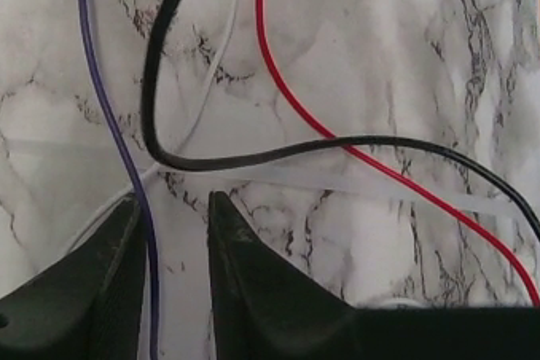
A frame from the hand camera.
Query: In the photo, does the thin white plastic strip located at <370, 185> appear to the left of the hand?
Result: Nope.
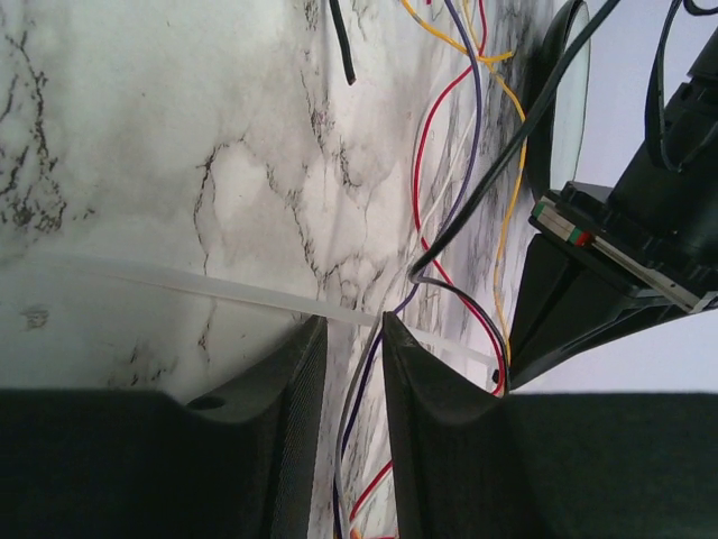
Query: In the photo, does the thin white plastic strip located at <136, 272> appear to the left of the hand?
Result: Yep.
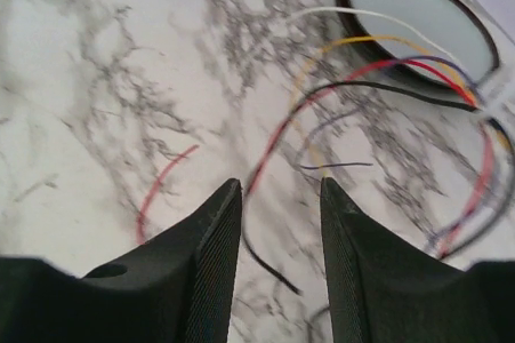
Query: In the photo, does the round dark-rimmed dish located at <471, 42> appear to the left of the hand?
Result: Nope.
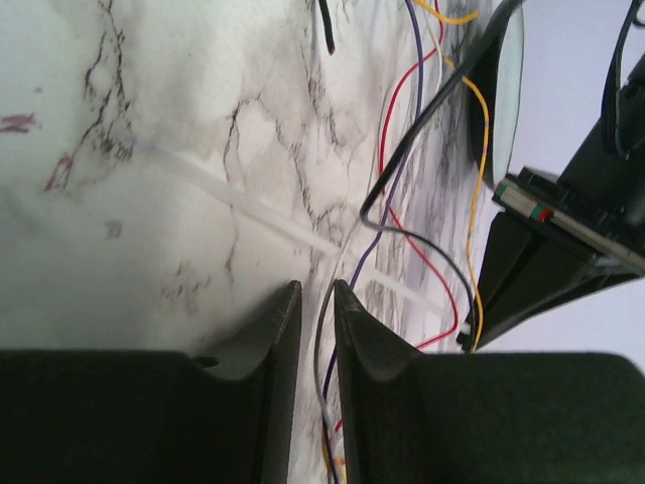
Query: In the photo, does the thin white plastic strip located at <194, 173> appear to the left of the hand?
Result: Yep.
